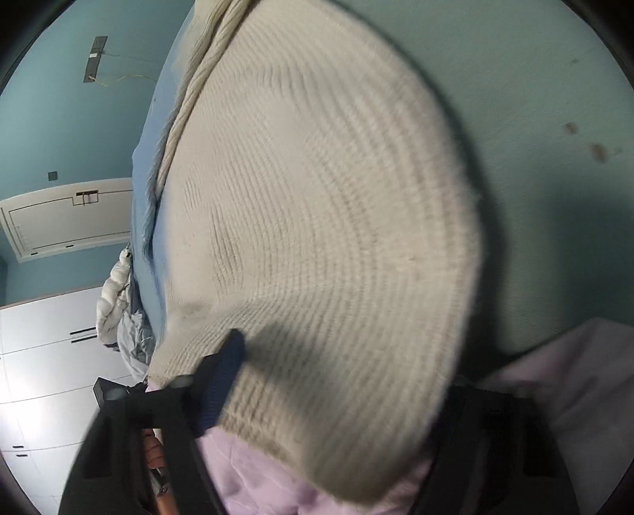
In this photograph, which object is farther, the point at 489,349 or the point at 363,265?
the point at 363,265

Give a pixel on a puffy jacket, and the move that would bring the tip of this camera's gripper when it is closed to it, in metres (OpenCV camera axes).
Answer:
(119, 313), offset (-0.822, 0.158, 0.625)

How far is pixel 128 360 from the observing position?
639mm

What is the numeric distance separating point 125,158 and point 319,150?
1.82m

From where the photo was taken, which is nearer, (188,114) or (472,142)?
(472,142)

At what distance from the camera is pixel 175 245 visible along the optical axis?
0.889 ft

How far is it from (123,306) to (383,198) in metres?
1.09

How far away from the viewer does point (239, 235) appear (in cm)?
15.7

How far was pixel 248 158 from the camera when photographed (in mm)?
138

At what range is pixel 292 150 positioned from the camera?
11.2 centimetres

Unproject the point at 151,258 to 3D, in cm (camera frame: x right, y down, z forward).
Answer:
(-32.1, -1.7, 39.5)

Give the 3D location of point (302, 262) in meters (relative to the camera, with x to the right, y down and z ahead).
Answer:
(-0.007, -0.003, 0.123)

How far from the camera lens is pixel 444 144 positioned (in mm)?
68

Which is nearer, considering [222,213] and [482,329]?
[482,329]

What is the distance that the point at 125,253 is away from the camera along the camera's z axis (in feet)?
2.65

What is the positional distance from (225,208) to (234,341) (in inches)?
3.97

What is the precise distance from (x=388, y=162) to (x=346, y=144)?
0.81 inches

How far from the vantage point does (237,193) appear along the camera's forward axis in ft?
0.49
